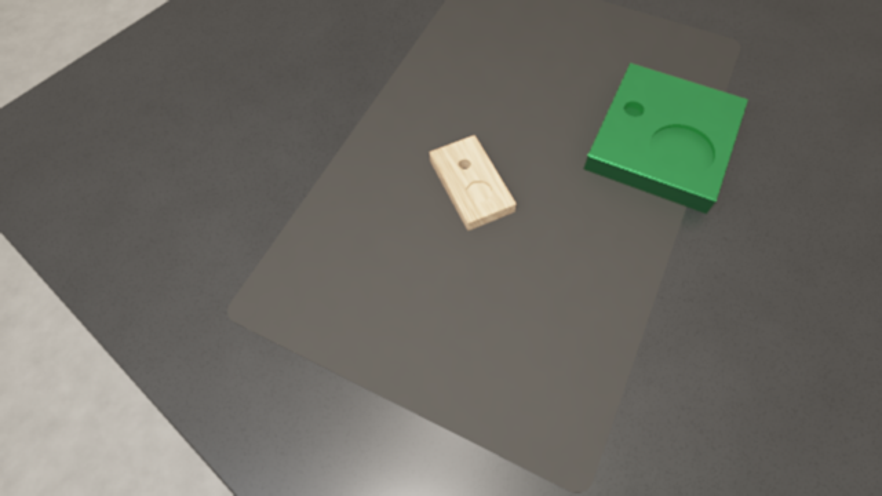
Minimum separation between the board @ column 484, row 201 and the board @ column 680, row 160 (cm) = 7.2
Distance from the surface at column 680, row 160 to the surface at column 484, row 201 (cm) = 16.5
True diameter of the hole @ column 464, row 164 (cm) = 1.1
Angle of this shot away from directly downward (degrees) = 28
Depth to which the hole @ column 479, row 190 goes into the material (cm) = 0.4
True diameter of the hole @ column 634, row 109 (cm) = 1.7
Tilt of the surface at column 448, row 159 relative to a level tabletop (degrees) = 0
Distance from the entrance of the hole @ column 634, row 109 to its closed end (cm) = 0.8
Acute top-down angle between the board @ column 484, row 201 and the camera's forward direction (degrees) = 21
